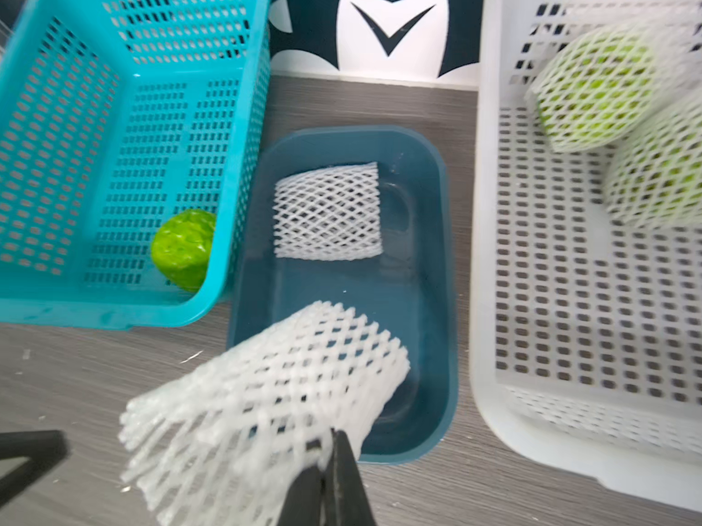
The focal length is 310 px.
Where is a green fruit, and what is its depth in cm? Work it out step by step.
Position in the image: (185, 236)
Edge pixels: (173, 282), (189, 210)
Size in the image = √((189 − 173)² + (282 − 210)²) = 74 px
True size ≈ 6.1 cm
Depth = focal length × true size ÷ size in the image = 310 × 6.1 ÷ 74 = 25.6 cm
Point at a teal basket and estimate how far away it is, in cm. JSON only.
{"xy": [118, 128], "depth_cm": 38.5}
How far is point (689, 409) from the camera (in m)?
0.23
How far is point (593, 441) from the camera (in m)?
0.15
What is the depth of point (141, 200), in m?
0.35
